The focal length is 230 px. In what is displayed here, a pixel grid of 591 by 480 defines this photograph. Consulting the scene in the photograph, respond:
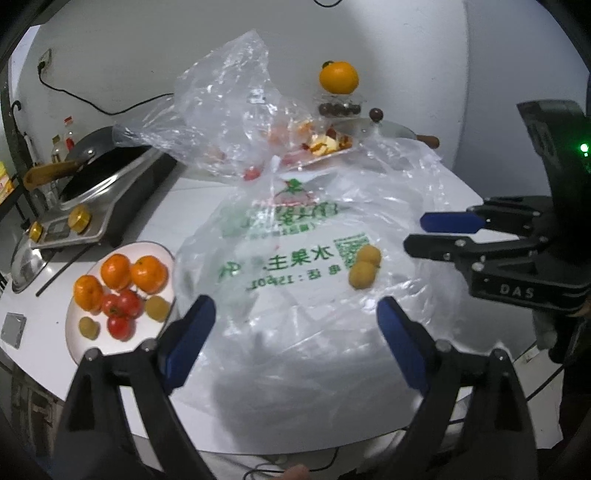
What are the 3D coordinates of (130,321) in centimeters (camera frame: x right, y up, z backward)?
(-16.7, -8.5, -17.4)

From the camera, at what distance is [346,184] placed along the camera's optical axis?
28.0cm

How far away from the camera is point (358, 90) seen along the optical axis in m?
0.556

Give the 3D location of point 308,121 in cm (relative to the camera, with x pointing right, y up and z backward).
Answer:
(3.1, 25.7, -45.3)

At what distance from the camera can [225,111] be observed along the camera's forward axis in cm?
31.7

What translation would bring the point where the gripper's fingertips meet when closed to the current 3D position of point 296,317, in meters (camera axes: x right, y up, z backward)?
(0.002, -0.036, -0.064)

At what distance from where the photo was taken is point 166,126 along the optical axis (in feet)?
1.282

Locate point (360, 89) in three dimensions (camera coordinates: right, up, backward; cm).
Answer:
(19.8, 44.7, -55.4)

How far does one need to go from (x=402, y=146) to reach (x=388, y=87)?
1.582 feet

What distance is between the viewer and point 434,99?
0.564 m

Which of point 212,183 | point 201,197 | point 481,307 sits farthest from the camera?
point 212,183

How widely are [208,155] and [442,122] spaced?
790 millimetres

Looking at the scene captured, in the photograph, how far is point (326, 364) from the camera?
0.517 feet

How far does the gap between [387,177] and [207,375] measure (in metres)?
0.281

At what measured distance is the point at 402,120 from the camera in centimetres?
62.2

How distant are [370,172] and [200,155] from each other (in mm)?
305

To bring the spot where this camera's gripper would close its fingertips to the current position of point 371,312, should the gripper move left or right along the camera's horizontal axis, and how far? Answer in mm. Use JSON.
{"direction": "right", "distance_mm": 70}

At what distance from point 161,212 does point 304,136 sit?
1.058 ft

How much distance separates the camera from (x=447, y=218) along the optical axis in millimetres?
155

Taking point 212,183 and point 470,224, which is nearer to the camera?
point 470,224

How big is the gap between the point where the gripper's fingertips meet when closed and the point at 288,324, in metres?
0.072

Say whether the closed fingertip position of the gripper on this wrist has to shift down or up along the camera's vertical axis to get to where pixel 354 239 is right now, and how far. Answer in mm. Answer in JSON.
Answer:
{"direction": "up", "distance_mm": 33}

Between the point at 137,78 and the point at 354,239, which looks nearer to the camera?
the point at 354,239

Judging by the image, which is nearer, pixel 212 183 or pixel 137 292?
pixel 137 292

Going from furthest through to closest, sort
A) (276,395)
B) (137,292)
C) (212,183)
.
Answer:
(212,183) → (137,292) → (276,395)

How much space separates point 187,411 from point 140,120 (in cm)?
54.1

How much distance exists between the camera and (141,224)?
0.329 meters
